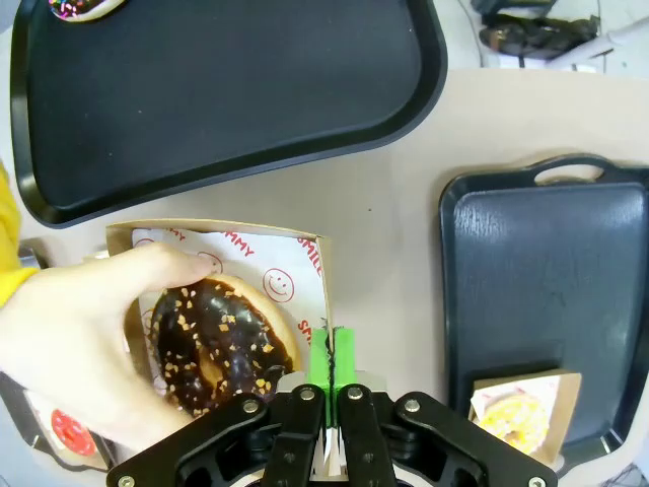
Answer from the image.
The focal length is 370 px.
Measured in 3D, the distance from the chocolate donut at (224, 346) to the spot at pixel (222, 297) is 2.3 cm.
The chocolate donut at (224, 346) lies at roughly 16.3 cm from the camera.
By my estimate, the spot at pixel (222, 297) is 16.0 cm from the camera.
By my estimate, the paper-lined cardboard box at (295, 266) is 15.6 cm from the camera.
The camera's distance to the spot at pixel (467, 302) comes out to 34.8 cm.
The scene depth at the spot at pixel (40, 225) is 39.1 cm.
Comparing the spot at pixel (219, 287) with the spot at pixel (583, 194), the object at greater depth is the spot at pixel (583, 194).
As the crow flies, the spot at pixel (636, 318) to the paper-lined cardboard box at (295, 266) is 43.6 cm.
